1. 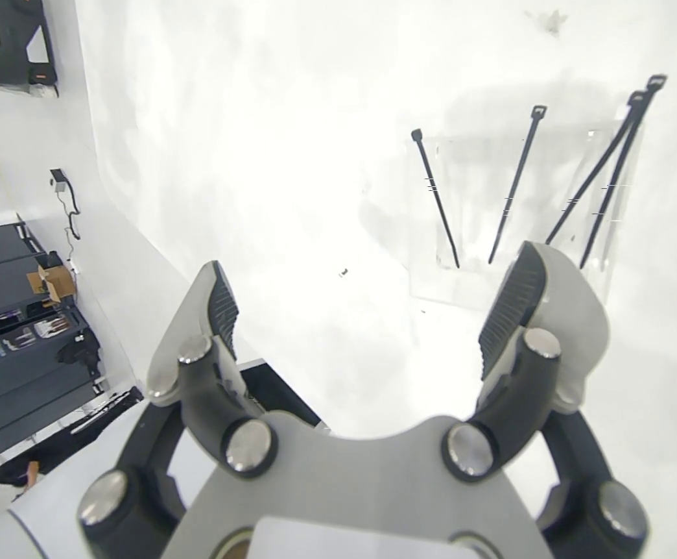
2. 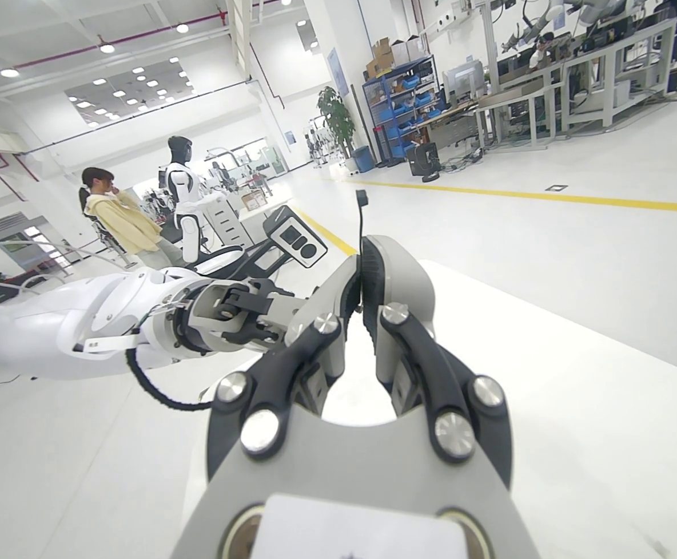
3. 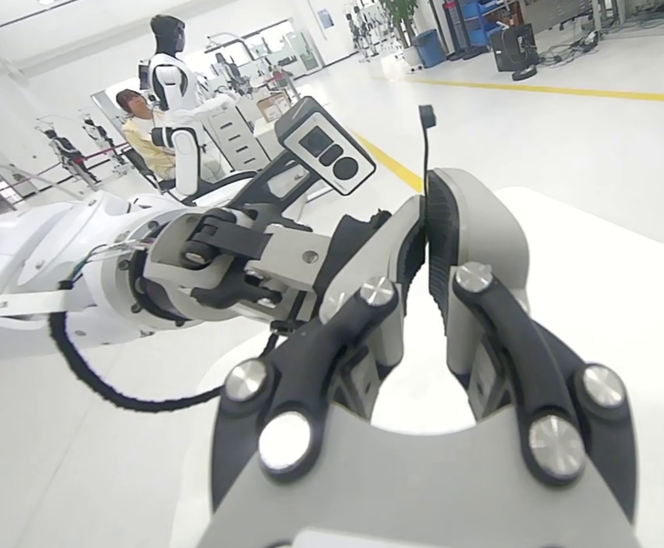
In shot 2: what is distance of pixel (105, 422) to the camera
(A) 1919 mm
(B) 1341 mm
(A)

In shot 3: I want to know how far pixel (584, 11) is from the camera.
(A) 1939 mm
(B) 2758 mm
(B)

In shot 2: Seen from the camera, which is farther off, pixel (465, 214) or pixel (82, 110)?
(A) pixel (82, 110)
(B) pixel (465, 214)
(A)

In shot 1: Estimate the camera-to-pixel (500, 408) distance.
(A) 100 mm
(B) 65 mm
(B)

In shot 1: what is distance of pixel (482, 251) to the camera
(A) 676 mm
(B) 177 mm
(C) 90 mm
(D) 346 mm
(B)

